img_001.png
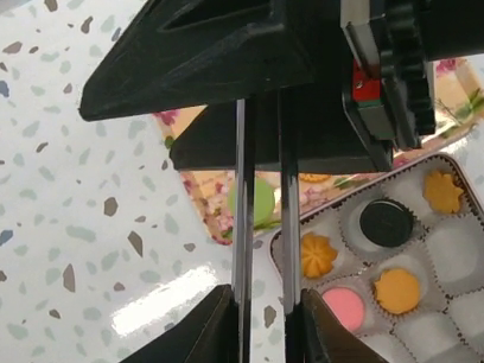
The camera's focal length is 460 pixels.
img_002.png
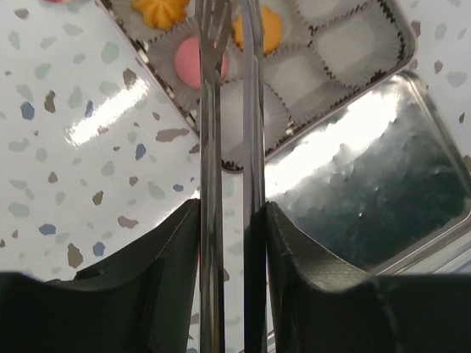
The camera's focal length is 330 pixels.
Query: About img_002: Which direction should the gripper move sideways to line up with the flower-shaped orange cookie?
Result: Left
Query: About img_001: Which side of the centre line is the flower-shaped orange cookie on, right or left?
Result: Right
